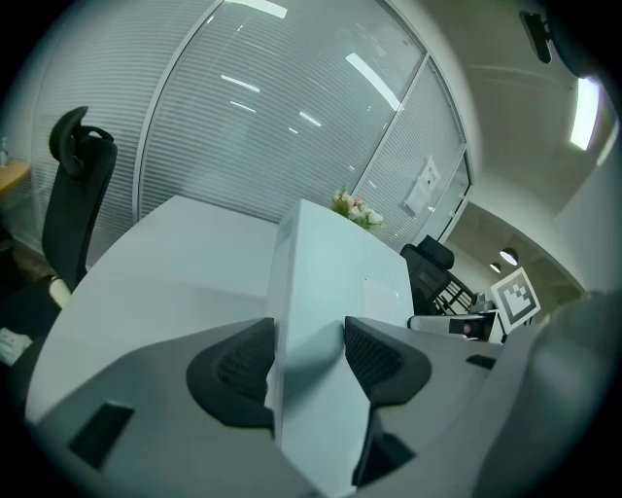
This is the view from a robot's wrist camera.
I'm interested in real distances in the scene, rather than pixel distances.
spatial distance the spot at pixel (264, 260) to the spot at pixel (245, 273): 105 mm
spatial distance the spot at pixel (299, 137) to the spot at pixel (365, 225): 527 mm
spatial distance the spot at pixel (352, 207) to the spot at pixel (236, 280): 519 mm
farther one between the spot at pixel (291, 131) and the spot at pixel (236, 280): The spot at pixel (291, 131)
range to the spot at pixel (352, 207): 610 mm
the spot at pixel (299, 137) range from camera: 621 mm
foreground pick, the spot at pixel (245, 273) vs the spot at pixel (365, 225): The spot at pixel (245, 273)
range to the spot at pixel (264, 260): 492 mm
